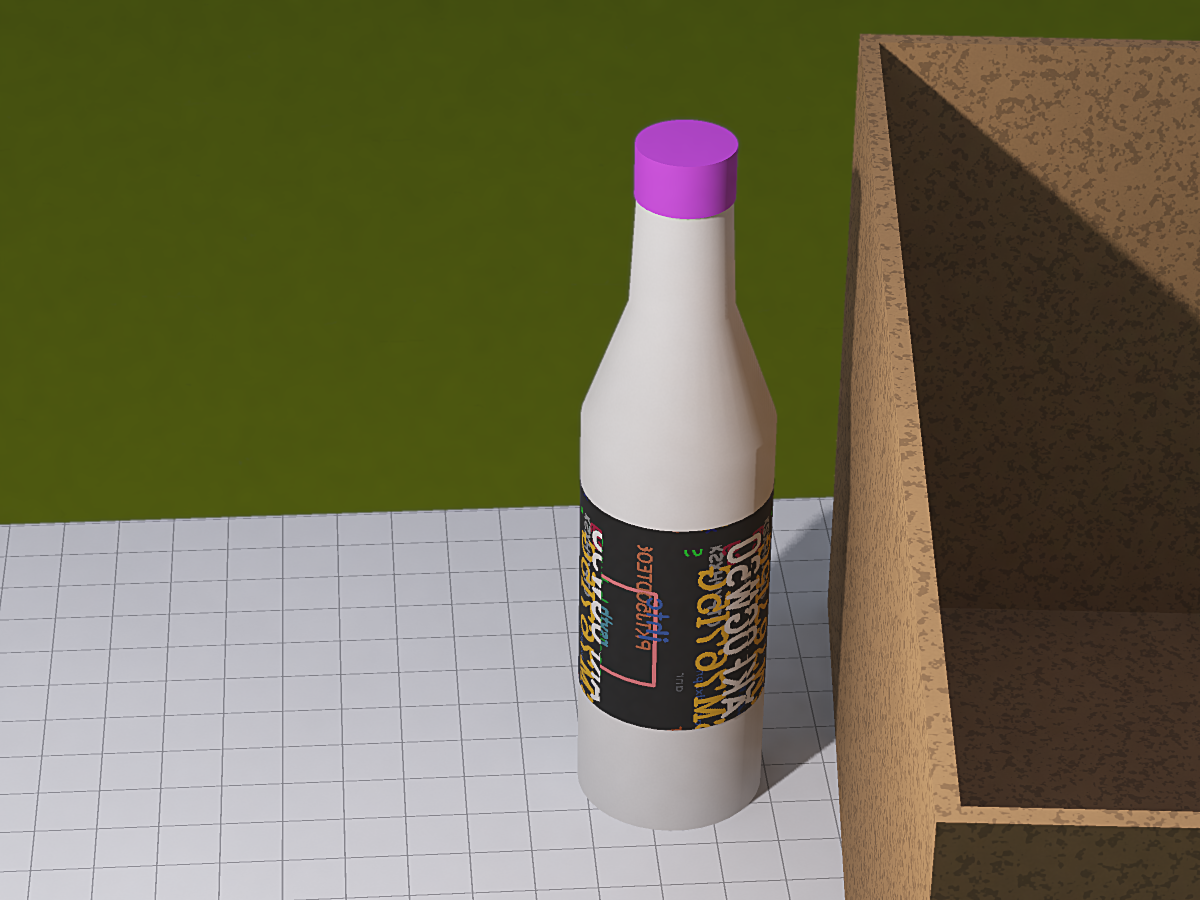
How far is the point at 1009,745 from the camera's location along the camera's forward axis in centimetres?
112.7

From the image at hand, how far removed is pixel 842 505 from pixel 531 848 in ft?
0.504

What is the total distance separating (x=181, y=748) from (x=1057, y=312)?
0.323 meters

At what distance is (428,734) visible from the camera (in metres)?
1.134

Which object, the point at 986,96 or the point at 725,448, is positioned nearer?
the point at 725,448

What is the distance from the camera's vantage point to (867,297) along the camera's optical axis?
101.8 cm

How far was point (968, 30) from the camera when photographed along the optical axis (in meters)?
3.584

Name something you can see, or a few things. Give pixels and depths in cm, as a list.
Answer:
- bottle (676, 510): 102.7 cm

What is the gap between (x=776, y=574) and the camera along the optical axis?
3.989 ft

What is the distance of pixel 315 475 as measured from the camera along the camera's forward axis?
2.839 m

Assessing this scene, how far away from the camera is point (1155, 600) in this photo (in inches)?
46.87

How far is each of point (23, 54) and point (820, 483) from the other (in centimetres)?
111.5

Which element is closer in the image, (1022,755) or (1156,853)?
(1156,853)

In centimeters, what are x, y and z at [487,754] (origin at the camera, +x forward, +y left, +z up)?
(112.5, 3.7, -10.0)

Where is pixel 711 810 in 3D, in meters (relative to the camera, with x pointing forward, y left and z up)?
(1.092, -0.036, -0.115)

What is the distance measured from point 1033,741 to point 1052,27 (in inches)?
100.17

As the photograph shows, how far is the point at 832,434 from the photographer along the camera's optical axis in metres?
2.903
